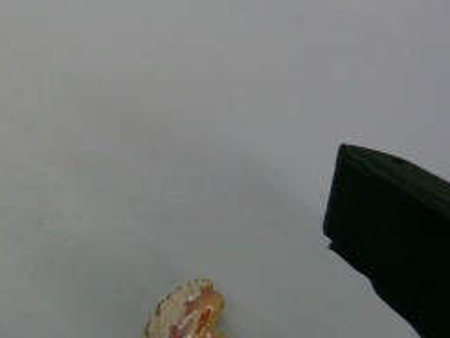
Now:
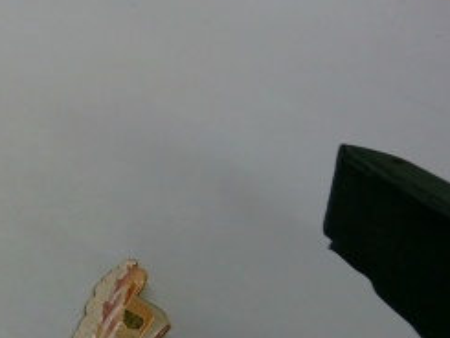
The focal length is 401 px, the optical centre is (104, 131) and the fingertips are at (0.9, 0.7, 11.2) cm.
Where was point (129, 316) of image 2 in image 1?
out of view
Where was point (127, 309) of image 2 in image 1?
out of view
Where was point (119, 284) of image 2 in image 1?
[191, 307]
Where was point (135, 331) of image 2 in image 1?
out of view
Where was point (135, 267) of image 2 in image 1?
[208, 289]
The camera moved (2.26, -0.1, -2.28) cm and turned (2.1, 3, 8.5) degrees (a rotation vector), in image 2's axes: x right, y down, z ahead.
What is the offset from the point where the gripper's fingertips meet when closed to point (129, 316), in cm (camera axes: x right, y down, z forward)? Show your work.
In image 1: out of view, so can't triangulate
Depth ≈ 13.4 cm
Right of the camera = (x - centre x) × depth / focal length = (129 - 104) × 13.4 / 401 = 0.8 cm
Down from the camera = (y - centre y) × depth / focal length = (316 - 131) × 13.4 / 401 = 6.2 cm
From the fingertips = (right, down, depth) - fingertips = (0.8, 6.2, 13.4) - (0.9, 0.7, 11.2) = (-0.1, 5.5, 2.2) cm
Is that point where the fingertips would close? no
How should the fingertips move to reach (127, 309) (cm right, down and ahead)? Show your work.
In image 1: out of view, so can't triangulate
Depth ≈ 13.6 cm
Right of the camera = (x - centre x) × depth / focal length = (127 - 104) × 13.6 / 401 = 0.8 cm
Down from the camera = (y - centre y) × depth / focal length = (309 - 131) × 13.6 / 401 = 6.0 cm
From the fingertips = (right, down, depth) - fingertips = (0.8, 6.0, 13.6) - (0.9, 0.7, 11.2) = (-0.1, 5.3, 2.4) cm
Is that point where the fingertips would close? no
